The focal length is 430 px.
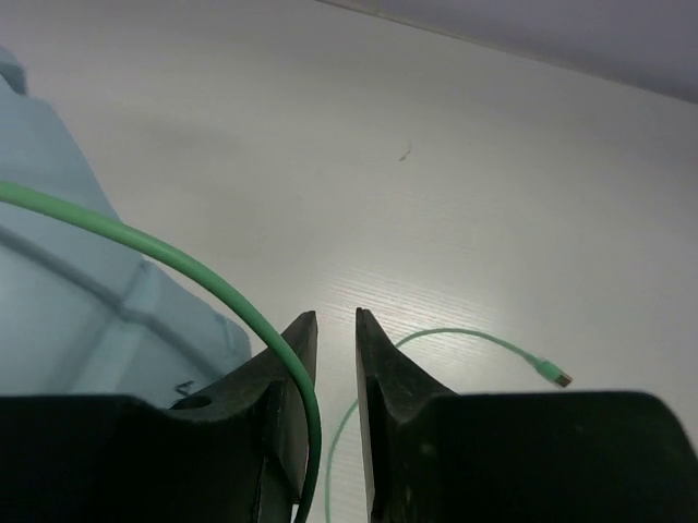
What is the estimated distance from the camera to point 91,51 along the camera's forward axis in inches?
18.96

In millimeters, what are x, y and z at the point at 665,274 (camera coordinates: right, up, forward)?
(335, -10, 453)

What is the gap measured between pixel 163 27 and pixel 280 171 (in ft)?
0.78

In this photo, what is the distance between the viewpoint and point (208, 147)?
45.5cm

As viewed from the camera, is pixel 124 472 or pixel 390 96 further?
pixel 390 96

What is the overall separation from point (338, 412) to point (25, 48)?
0.52 metres

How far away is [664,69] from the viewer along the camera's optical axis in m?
0.53

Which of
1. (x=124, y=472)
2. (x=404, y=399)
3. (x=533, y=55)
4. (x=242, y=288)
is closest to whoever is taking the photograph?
(x=124, y=472)

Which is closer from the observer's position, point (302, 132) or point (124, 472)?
point (124, 472)

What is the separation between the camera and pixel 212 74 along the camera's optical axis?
0.49m

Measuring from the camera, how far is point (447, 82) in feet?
1.68

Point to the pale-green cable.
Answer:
(142, 242)

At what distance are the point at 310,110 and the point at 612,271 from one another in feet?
1.21

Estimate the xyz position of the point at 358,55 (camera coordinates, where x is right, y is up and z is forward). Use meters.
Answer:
(0.009, 0.252, 0.515)

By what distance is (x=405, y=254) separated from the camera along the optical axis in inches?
17.12

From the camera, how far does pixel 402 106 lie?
0.49m

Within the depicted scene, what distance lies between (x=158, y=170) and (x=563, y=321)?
437 mm

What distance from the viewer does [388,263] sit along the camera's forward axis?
1.411 feet
